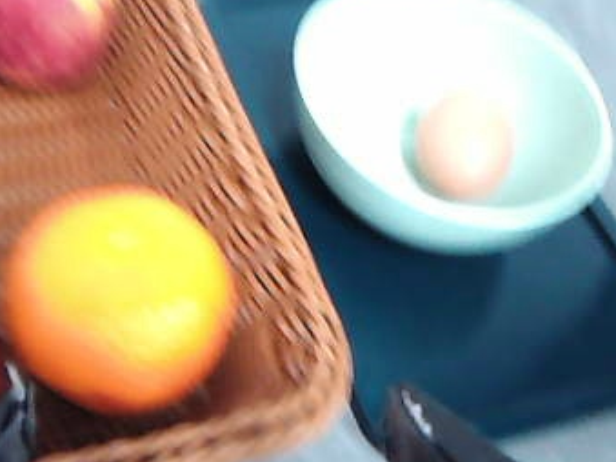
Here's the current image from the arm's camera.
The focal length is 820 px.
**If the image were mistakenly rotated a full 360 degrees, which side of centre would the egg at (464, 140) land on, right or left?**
Right

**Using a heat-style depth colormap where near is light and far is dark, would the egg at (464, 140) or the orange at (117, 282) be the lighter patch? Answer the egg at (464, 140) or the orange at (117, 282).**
The orange

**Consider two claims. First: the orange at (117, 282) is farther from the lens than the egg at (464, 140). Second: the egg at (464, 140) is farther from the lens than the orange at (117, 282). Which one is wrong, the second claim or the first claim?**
The first claim

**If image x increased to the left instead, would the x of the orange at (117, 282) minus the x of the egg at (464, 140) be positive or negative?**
Positive

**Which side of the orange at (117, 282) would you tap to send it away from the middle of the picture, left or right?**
Right

